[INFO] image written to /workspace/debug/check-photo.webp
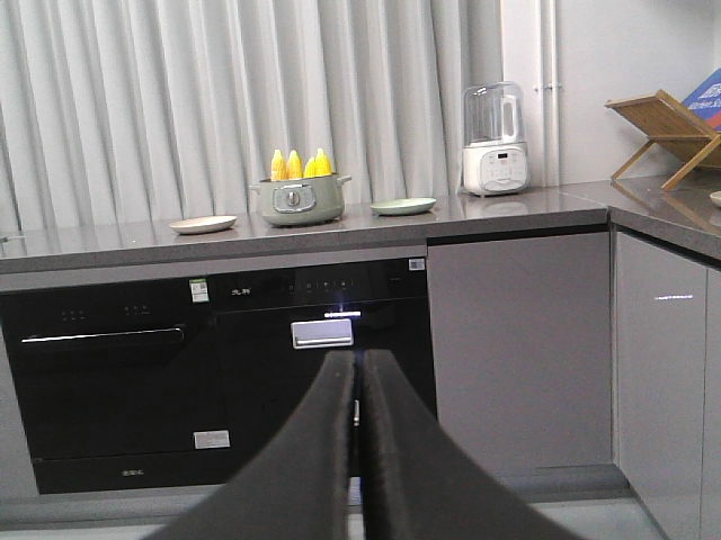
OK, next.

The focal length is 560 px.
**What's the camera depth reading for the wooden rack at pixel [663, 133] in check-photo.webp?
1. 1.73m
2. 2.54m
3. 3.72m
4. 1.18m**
1. 1.73m

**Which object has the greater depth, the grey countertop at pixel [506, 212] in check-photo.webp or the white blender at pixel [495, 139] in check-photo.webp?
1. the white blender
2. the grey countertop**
1. the white blender

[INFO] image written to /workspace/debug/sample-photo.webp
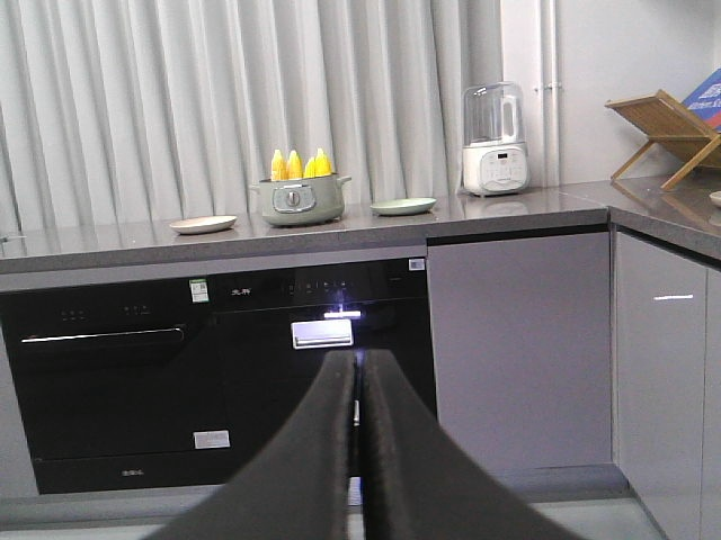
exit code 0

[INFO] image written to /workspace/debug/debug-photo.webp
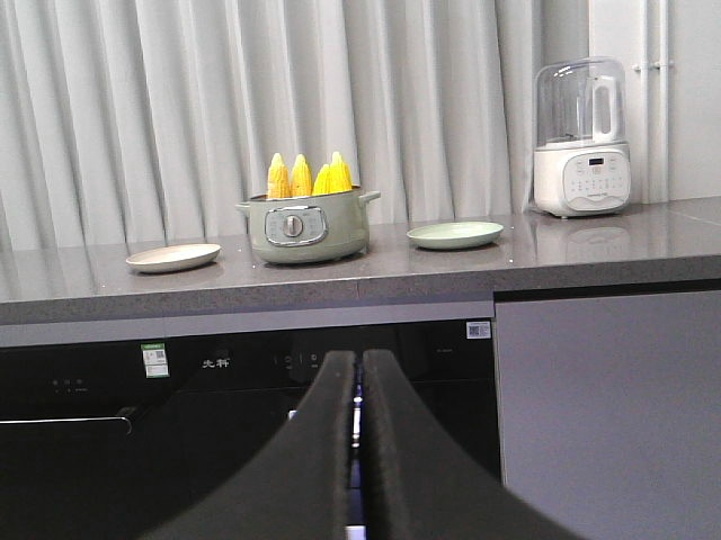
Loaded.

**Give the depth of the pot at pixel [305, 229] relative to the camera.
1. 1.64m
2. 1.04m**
2. 1.04m

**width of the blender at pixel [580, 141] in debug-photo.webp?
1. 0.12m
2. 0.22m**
2. 0.22m

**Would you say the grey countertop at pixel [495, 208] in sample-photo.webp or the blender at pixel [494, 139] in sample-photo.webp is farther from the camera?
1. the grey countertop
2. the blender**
2. the blender

